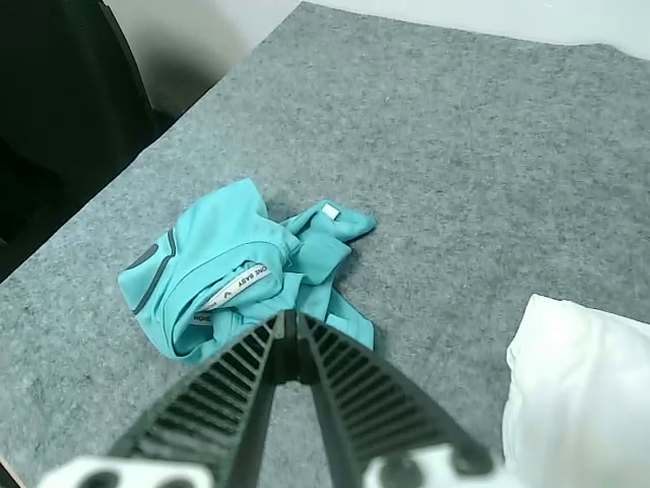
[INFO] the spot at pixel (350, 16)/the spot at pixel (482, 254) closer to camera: the spot at pixel (482, 254)
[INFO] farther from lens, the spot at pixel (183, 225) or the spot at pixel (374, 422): the spot at pixel (183, 225)
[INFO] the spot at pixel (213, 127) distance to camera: 50.3 centimeters
